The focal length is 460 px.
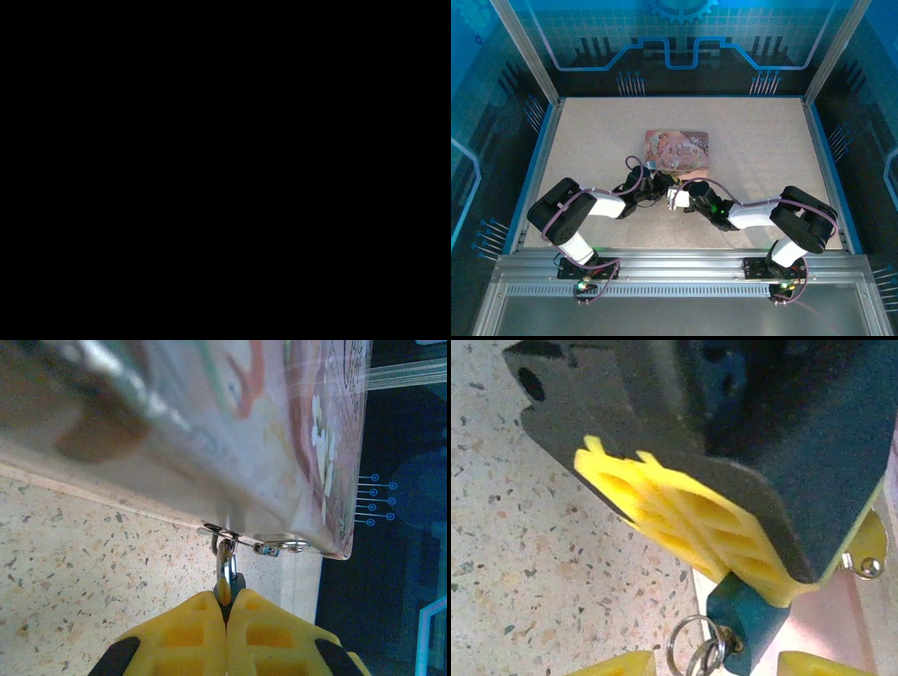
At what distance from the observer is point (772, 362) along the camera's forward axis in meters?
0.064

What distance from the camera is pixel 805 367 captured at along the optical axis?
6.6 centimetres

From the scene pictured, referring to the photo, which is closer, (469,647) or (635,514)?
(635,514)

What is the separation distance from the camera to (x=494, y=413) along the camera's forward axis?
0.144 metres

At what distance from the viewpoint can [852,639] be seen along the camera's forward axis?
5.07 inches

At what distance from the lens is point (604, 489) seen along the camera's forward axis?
0.090m

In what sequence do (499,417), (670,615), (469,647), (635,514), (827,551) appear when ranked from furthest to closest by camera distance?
(670,615), (499,417), (469,647), (635,514), (827,551)

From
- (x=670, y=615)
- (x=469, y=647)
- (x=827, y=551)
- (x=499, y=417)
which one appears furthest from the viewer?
(x=670, y=615)

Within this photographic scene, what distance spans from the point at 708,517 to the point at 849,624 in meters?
0.080

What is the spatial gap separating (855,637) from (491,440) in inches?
4.85

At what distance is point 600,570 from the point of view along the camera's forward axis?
0.155 m

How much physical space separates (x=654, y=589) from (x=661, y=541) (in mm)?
63

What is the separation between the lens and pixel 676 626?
6.70 inches

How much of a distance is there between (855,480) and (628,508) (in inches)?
1.78

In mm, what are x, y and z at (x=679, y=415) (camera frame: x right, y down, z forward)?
(1, -10, 50)

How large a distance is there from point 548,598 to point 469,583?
0.023m

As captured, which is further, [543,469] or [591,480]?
[543,469]

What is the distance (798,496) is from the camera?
59mm

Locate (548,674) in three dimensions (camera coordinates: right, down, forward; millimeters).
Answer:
(-37, 49, 136)

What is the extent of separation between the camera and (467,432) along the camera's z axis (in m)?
0.138

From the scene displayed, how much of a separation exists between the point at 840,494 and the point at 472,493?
106 mm

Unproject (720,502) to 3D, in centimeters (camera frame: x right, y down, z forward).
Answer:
(0.6, -0.1, 6.3)

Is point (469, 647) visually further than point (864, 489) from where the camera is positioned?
Yes
